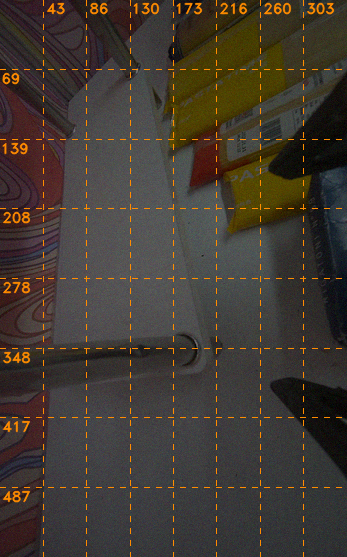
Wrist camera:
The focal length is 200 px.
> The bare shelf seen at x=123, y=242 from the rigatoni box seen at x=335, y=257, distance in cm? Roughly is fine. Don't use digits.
Twenty-one centimetres.
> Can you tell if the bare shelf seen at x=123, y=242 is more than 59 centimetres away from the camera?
No.
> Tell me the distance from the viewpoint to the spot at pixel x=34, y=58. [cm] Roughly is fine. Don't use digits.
Fifty-eight centimetres.
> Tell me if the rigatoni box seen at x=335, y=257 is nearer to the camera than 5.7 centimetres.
No.
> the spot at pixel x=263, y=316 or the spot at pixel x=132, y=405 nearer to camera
The spot at pixel x=263, y=316.
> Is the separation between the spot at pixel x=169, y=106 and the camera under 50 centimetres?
Yes.
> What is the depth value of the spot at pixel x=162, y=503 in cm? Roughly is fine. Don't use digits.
Twenty-three centimetres.
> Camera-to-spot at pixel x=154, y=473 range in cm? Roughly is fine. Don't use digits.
Twenty-four centimetres.
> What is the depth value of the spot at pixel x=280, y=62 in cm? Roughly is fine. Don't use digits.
Twenty-five centimetres.
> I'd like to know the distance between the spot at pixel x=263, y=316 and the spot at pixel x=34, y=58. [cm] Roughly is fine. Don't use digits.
Ninety centimetres.
